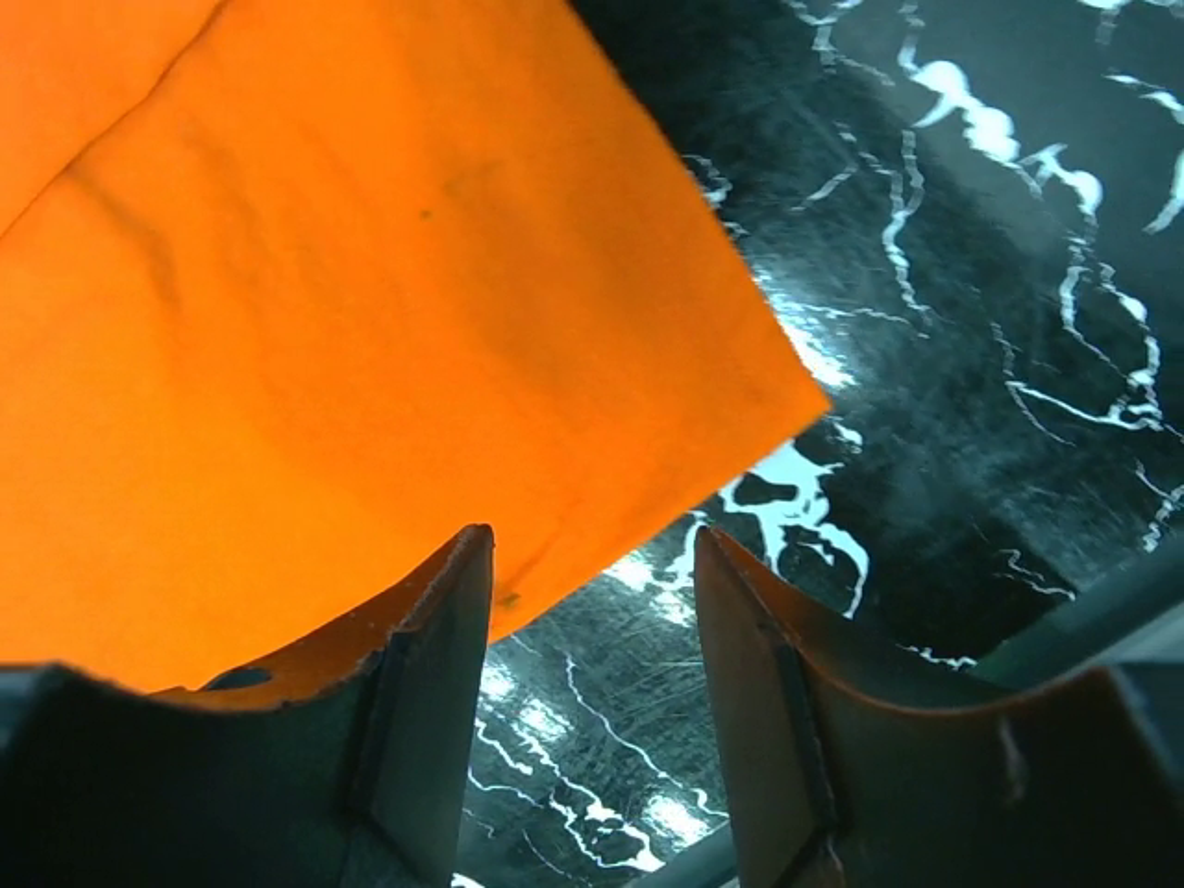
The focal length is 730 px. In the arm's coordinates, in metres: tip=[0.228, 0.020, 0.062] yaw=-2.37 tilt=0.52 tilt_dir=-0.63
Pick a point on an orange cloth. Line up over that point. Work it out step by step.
Orange cloth: at (363, 276)
Spot straight below the gripper: (611, 456)
Error right in the image ≈ -0.063 m
Error up in the image ≈ 0.049 m
Image right, in the arm's axes = (cos(yaw), sin(yaw)) = (cos(-2.37), sin(-2.37)) = (-0.717, -0.697)
Image up, in the arm's axes = (-sin(yaw), cos(yaw)) = (0.697, -0.717)
Move = error right · image right + error up · image up = -0.063 · (-0.717, -0.697) + 0.049 · (0.697, -0.717) = (0.079, 0.009) m
New position = tip + move = (0.228, 0.020) + (0.079, 0.009) = (0.307, 0.029) m
Distance to move = √(0.079² + 0.009²) = 0.080 m
Lined up to begin with (within 0.02 m)? 0.080 ≥ 0.02, so no
